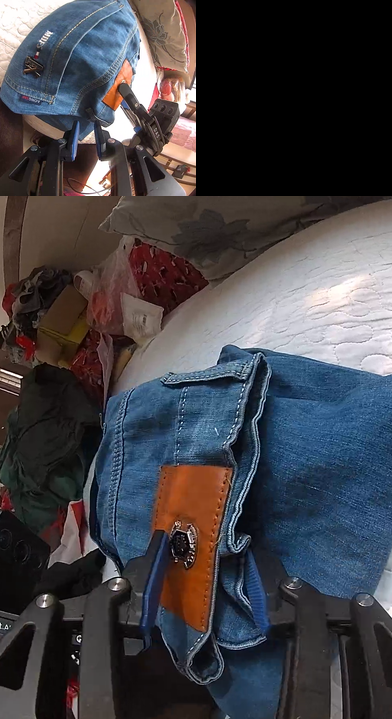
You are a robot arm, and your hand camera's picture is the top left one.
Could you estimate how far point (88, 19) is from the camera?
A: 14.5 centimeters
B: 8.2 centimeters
B: 8.2 centimeters
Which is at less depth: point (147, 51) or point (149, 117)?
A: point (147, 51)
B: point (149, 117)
B: point (149, 117)
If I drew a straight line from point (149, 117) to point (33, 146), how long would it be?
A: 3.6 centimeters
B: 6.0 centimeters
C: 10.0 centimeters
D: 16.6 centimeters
D: 16.6 centimeters
